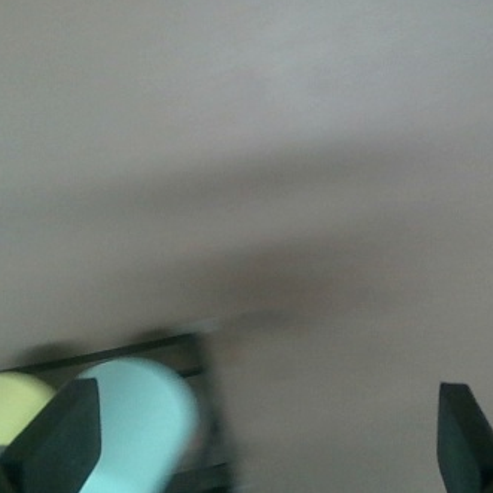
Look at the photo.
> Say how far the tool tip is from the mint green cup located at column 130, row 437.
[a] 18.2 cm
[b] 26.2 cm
[a]
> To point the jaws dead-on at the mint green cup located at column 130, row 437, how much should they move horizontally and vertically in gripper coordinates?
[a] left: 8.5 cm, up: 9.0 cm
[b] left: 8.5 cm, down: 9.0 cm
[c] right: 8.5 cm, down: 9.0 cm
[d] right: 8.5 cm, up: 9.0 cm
[b]
